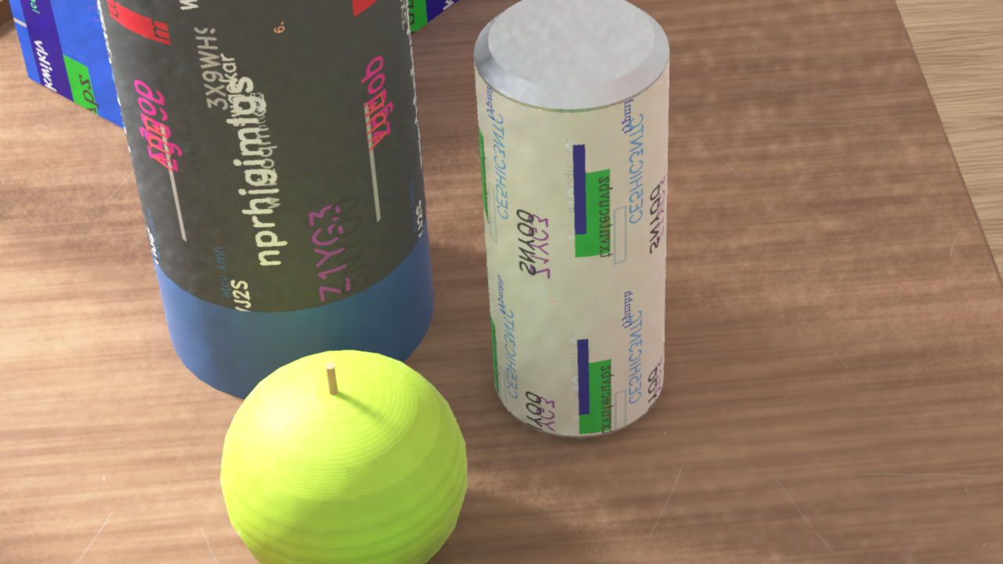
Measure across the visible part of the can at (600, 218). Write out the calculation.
Real size ≈ 5.2 cm
Opposite edges: (484, 218), (666, 218)
Apparent size = 666 − 484 = 182 px
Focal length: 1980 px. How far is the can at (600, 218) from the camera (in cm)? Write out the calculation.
Depth = focal length × real size ÷ apparent size = 1980 × 5.2 ÷ 182 = 56.6 cm
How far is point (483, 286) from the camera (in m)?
0.662
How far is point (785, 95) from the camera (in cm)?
73.2
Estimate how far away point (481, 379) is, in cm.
63.0
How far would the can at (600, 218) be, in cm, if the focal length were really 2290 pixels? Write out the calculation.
Depth = focal length × real size ÷ apparent size = 2290 × 5.2 ÷ 182 = 65.4 cm
